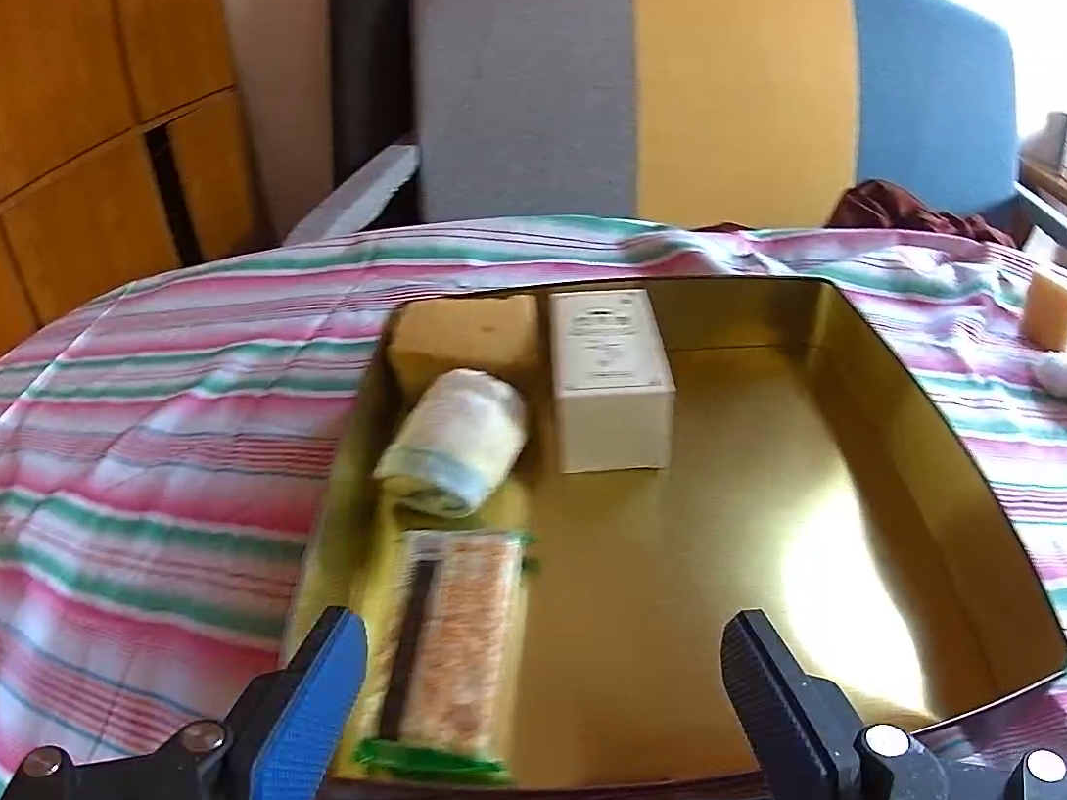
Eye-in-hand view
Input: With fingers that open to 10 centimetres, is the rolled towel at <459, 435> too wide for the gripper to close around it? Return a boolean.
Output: false
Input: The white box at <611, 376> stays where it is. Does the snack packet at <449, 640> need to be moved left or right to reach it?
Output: right
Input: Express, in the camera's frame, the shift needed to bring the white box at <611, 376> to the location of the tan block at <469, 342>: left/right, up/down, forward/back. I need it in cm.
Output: left by 7, up by 2 and forward by 4
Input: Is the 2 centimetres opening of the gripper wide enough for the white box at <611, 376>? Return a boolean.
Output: false
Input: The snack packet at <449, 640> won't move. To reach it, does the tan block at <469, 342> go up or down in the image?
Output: down
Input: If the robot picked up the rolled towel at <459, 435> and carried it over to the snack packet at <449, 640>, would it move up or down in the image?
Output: down
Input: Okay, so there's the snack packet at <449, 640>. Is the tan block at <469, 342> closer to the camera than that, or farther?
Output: farther
